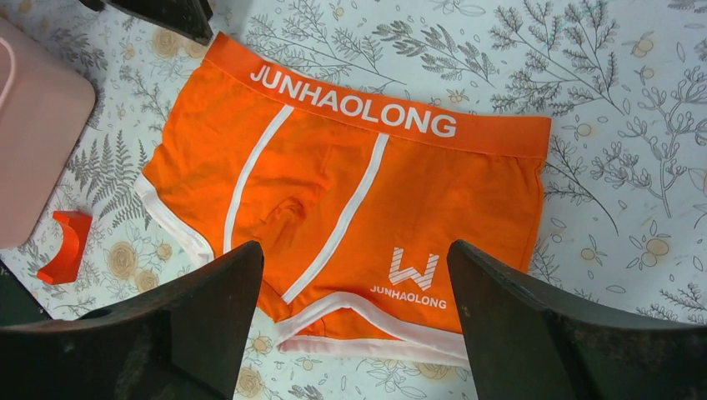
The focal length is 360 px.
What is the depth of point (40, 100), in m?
0.347
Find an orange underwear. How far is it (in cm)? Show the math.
Pixel: (305, 166)
Edge pixels: (299, 350), (366, 93)
Apparent span = √((366 − 299)² + (350 − 93)²) = 266 px
True span ≈ 22.9 cm
Distance = focal length × true span ÷ apparent span = 360 × 22.9 ÷ 266 = 31.0 cm
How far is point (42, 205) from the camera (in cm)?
40.9
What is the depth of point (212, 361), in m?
0.098
